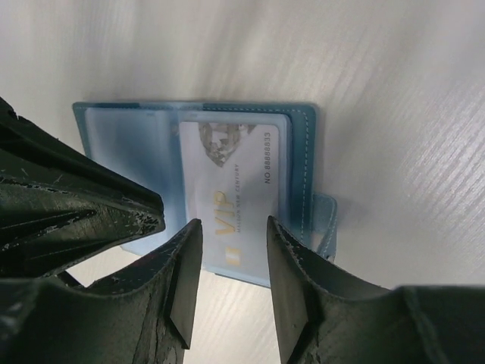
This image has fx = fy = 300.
To be level with the card at pixel (229, 159), the gripper must still advance 2.5 cm.
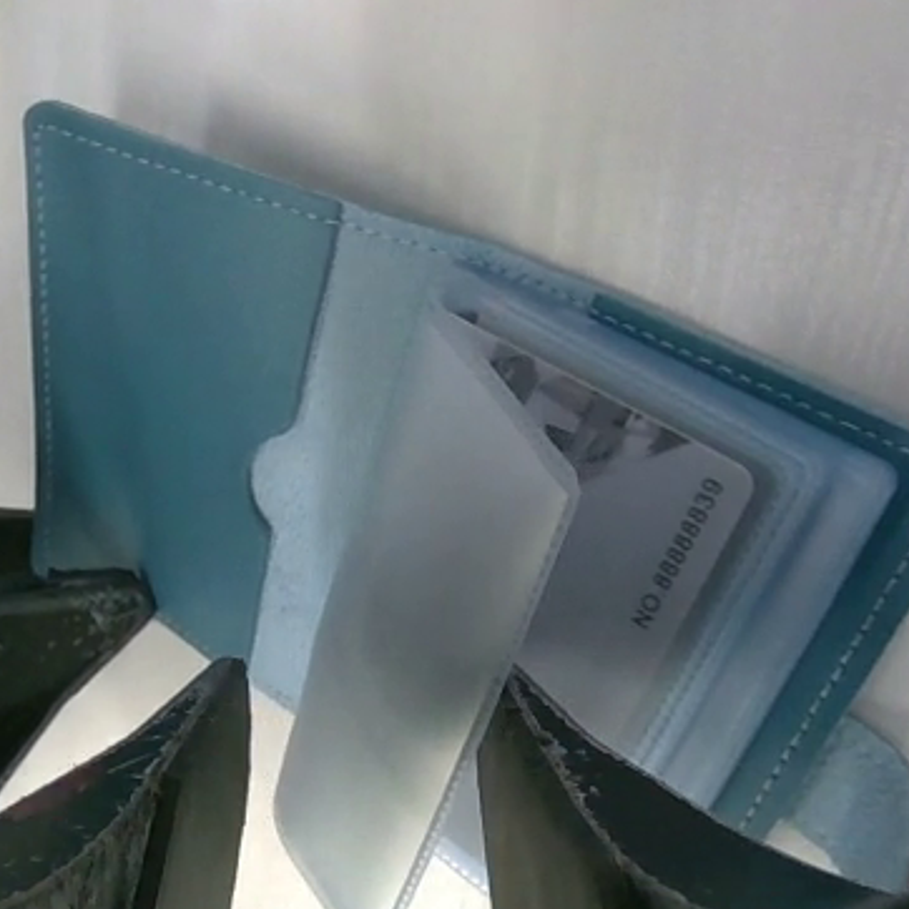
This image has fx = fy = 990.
To be level with the blue card holder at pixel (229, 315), the gripper must still advance 5.6 cm.
